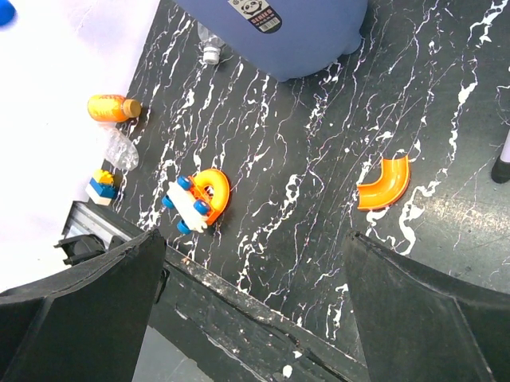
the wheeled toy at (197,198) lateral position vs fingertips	Left by 0.10 meters
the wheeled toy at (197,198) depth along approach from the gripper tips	0.27 meters
